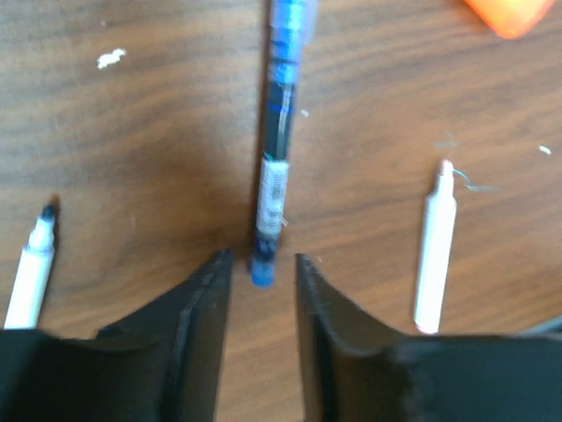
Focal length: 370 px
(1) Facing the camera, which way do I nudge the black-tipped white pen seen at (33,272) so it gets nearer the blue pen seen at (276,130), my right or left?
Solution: left
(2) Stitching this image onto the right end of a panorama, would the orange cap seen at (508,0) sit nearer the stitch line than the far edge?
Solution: no
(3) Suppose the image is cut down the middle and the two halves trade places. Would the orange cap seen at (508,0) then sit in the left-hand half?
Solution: yes
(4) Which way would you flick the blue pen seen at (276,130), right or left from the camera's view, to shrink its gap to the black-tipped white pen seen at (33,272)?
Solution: left
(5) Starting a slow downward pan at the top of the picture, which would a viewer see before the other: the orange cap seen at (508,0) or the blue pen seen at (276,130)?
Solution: the orange cap
